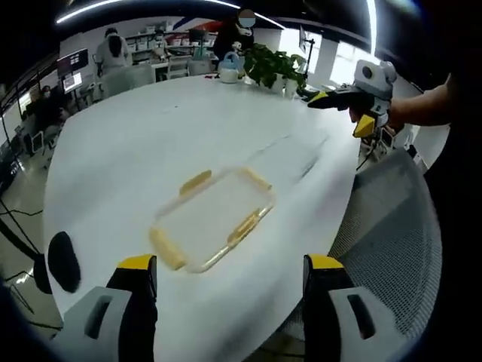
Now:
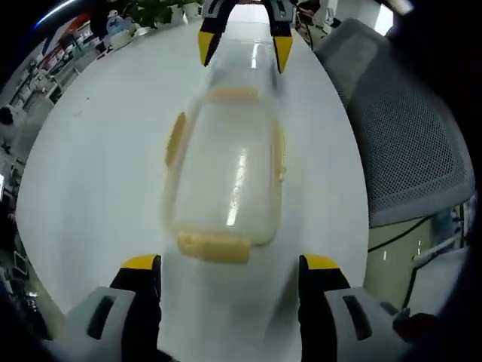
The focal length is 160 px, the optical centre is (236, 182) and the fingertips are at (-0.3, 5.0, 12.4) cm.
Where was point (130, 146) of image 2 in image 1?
[170, 165]
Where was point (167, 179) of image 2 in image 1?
[171, 202]
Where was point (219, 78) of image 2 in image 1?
[255, 163]
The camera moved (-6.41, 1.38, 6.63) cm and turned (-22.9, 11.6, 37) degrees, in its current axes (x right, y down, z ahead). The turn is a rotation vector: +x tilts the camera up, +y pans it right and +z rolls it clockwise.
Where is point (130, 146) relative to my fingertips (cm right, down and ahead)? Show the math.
Match in image 1: (170, 165)
Lens distortion: too large to triangulate
Depth by eye ≈ 17.5 cm
Right of the camera ≈ -14.1 cm
Down from the camera ≈ -4.8 cm
Offset = (right, down, depth) - fingertips = (-14.1, -4.8, 17.5) - (-0.3, 5.0, 12.4) = (-13.8, -9.8, 5.1) cm
Would the fingertips close on that exact spot? no
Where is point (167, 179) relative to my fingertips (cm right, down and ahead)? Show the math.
Match in image 1: (171, 202)
Lens distortion: small
Corrected for the turn = (171, 202) rotated by (22.9, -11.6, -37) degrees = (141, 190)
Shift in x = 141 - 167 = -26 px
Pixels from centre = 141 - 236 = -95 px
Depth = (focal length × move right - pixels from centre × move ahead) / shift = (160 × (-6.41) - (-95) × 6.63) / (-26) = (-1025.6 - (-629.85)) / (-26) = -395.75 / (-26) = 15.2 cm
Right of the camera ≈ -7.0 cm
Down from the camera ≈ -0.3 cm
Offset = (right, down, depth) - fingertips = (-7.0, -0.3, 15.2) - (-0.3, 5.0, 12.4) = (-6.7, -5.3, 2.8) cm
Would the fingertips close on that exact spot? no
